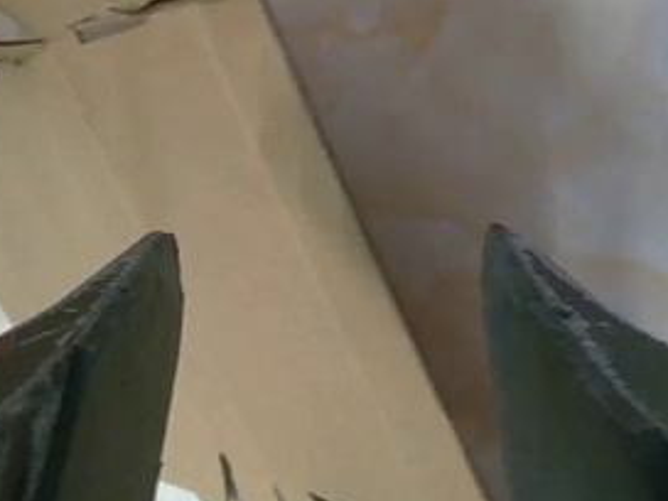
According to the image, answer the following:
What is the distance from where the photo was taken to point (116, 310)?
0.112 meters

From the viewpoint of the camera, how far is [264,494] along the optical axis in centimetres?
28.1

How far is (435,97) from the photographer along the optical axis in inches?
7.66

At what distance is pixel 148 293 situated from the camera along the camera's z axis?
12.9 centimetres

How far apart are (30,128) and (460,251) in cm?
12.7

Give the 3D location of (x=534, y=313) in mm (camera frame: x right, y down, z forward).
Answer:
(24, 7, 118)

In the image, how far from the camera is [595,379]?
9.3 centimetres

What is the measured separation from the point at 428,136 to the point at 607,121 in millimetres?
43

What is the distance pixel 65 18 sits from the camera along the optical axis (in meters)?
0.207

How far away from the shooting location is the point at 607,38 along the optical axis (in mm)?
163

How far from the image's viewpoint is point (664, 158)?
0.535 feet

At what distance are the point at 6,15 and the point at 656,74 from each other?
14.7cm

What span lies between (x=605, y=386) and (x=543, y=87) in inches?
3.74

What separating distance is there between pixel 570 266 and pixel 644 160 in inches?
1.10

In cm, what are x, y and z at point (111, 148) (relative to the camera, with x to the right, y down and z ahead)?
(-5.4, -2.5, 23.3)

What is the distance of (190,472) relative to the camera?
311mm

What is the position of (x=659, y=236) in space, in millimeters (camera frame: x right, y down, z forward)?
(57, -3, 168)
